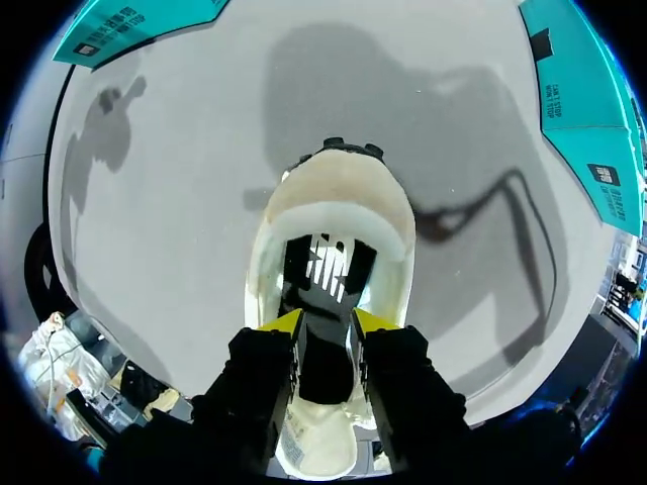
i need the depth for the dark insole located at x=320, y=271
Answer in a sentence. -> The dark insole located at x=320, y=271 sits about 14.1 centimeters away.
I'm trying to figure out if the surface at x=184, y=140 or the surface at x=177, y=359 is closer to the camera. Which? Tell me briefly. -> the surface at x=184, y=140
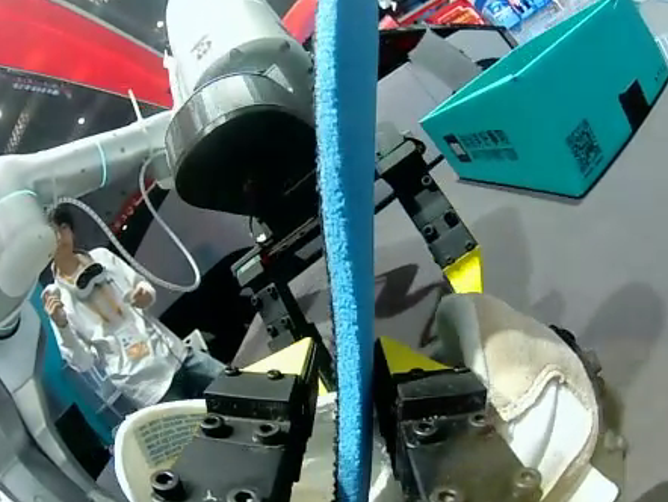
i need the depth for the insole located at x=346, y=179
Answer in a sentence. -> The insole located at x=346, y=179 sits about 6.9 centimeters away.
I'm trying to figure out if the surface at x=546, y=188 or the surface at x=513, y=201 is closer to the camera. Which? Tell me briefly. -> the surface at x=546, y=188
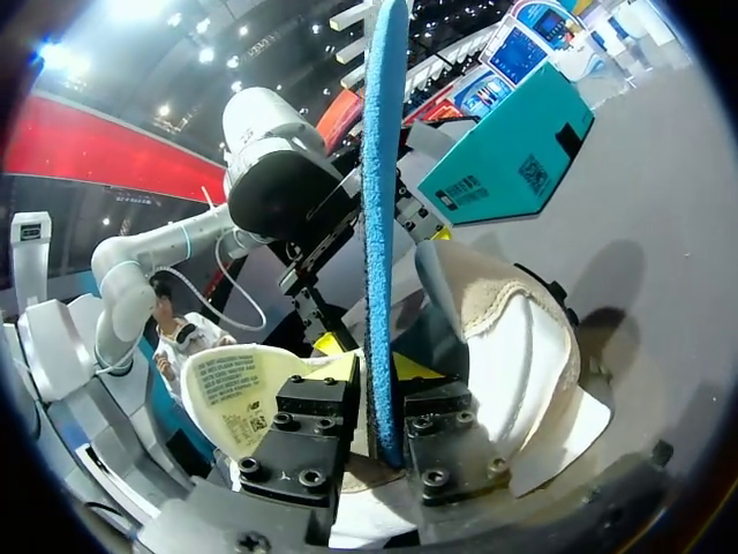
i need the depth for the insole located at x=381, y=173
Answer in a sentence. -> The insole located at x=381, y=173 sits about 6.9 centimeters away.
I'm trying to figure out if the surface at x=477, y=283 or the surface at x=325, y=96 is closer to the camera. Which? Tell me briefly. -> the surface at x=477, y=283
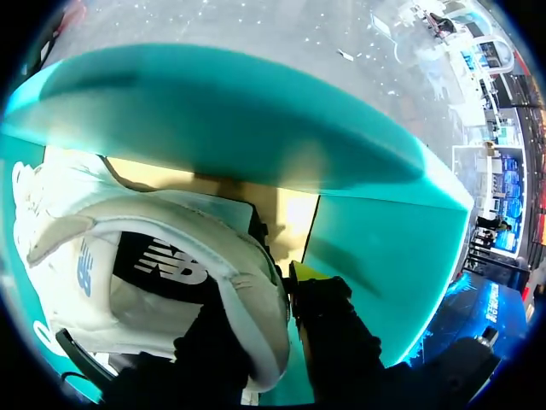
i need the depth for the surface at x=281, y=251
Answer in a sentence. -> The surface at x=281, y=251 sits about 16.6 centimeters away.
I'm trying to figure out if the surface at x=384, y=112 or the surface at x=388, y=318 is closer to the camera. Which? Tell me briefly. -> the surface at x=388, y=318
